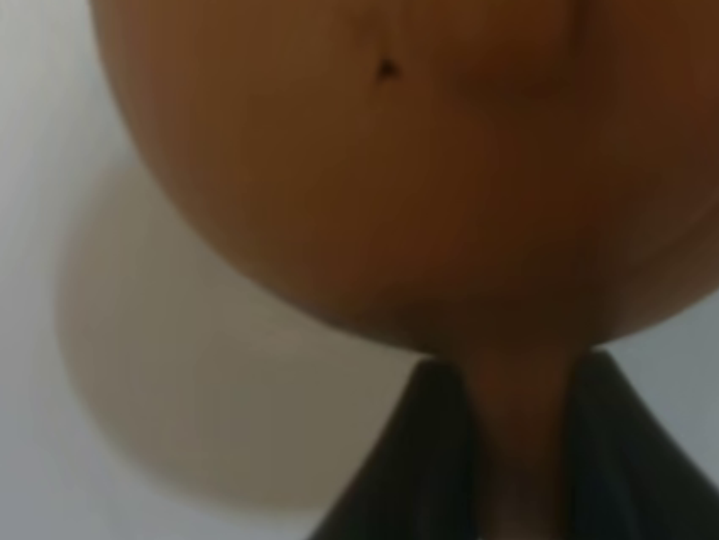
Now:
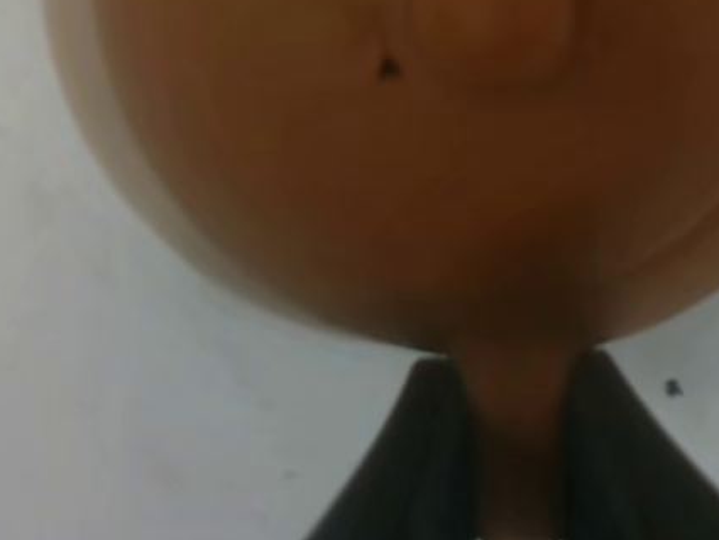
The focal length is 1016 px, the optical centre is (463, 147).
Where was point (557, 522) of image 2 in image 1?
on the gripper
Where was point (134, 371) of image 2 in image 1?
[26, 466]
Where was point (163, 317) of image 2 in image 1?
[58, 430]
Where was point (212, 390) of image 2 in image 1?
[81, 487]
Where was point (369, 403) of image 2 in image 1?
[196, 512]
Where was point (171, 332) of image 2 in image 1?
[61, 441]
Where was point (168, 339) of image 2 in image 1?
[58, 446]
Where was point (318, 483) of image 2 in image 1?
out of view
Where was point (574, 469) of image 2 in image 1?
on the gripper
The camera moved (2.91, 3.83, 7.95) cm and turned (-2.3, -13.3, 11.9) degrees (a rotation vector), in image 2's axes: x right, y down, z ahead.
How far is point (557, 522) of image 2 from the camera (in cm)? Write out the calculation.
In image 1: it moves with the camera, so can't triangulate
Depth ≈ 10.6 cm
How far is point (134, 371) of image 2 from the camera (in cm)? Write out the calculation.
In image 1: (26, 466)
Lens distortion: small
Without the rotation = (26, 466) rotated by (2.3, 13.3, -11.9) degrees = (350, 458)
Disparity in x = 350 - 134 = 216 px
Pixels from centre = 350 - 463 = -113 px
Depth = (focal length × move right - pixels from centre × move ahead) / disparity = (1016 × 2.91 - (-113) × 7.95) / 216 = (2956.56 - (-898.35)) / 216 = 3854.91 / 216 = 17.8 cm
